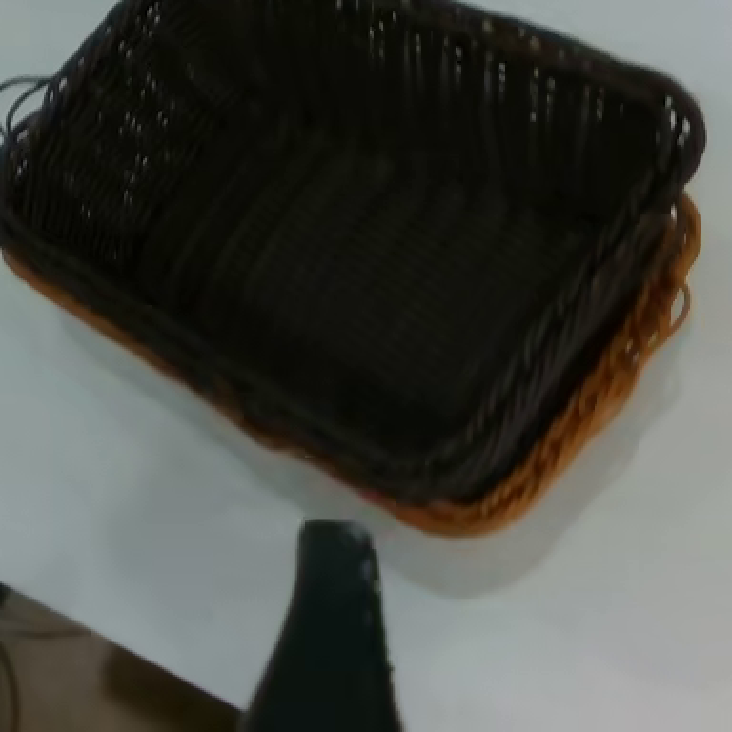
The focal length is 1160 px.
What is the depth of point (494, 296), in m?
0.59
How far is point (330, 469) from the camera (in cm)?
46.9
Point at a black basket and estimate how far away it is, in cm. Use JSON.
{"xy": [366, 239], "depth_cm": 61.9}
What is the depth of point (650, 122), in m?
0.46
